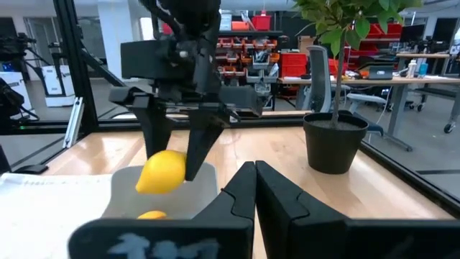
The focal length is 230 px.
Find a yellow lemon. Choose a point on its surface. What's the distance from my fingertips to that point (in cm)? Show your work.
Where the fingertips would meet: at (253, 169), depth ≈ 10.9 cm
Yellow lemon: at (162, 177), depth ≈ 24.2 cm
Forward = object depth - fingertip depth = 24.2 - 10.9 = 13.3 cm
Right of the fingertips ≈ -8.2 cm
Down from the fingertips ≈ 3.1 cm
Total distance = √(forward² + right² + down²) = √(13.3² + (-8.2)² + 3.1²) = 15.9 cm
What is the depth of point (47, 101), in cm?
363.2
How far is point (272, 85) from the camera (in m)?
2.237
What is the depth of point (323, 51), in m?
1.759
